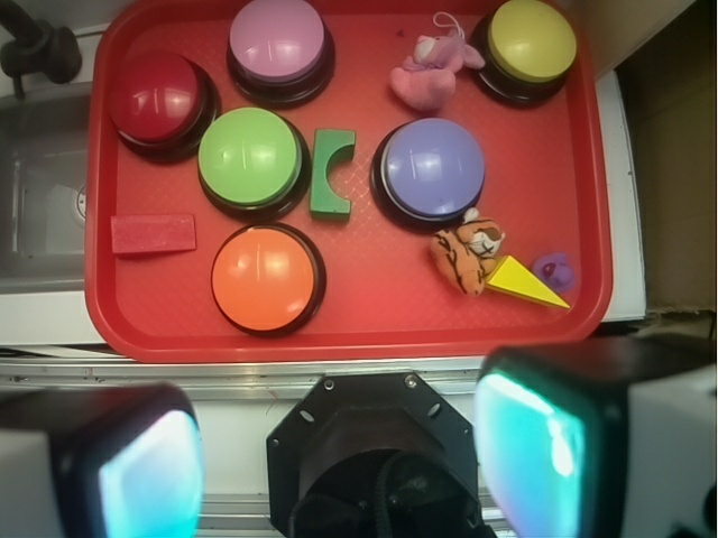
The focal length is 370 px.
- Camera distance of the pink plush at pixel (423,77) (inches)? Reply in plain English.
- 10.7 inches or so.
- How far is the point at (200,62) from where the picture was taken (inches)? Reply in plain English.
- Looks like 12.1 inches.
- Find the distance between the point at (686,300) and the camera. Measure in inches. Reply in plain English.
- Close to 10.6 inches.
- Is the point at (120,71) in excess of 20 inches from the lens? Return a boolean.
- False
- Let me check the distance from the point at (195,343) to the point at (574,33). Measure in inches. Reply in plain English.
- Estimated: 15.8 inches.
